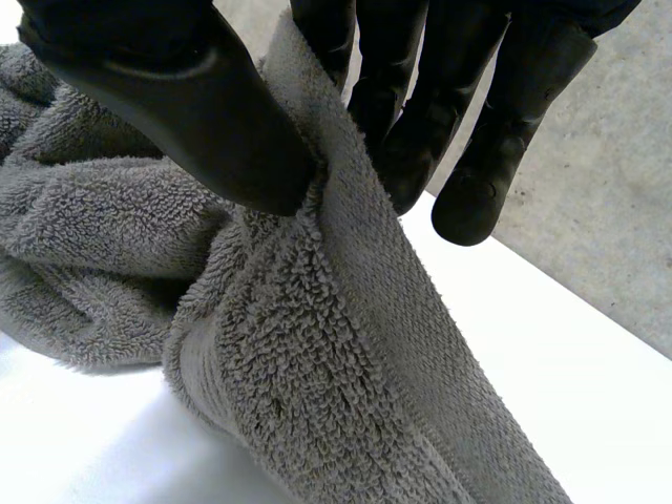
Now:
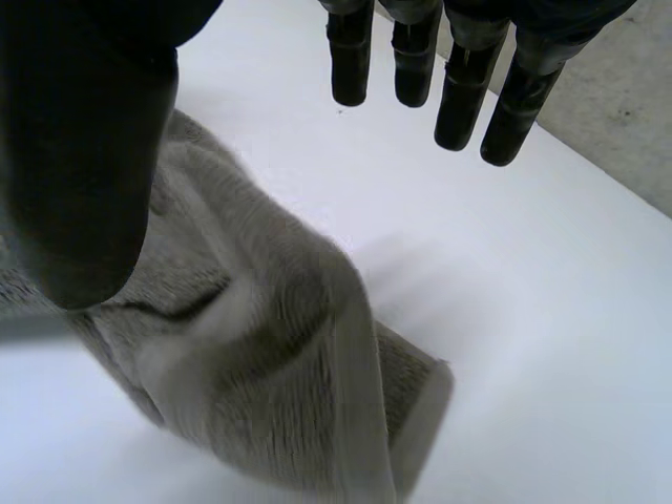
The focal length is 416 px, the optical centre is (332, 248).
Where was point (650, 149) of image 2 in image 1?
[545, 226]
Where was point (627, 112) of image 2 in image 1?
[522, 193]
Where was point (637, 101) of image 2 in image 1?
[530, 182]
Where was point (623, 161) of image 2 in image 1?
[523, 237]
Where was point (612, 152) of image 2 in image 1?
[513, 229]
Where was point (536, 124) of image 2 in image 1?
hidden
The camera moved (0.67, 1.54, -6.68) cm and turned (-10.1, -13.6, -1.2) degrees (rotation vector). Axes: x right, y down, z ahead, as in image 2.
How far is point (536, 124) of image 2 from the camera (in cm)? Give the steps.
Same point in image 1: hidden, so can't triangulate
Depth by eye ≈ 64.1 cm
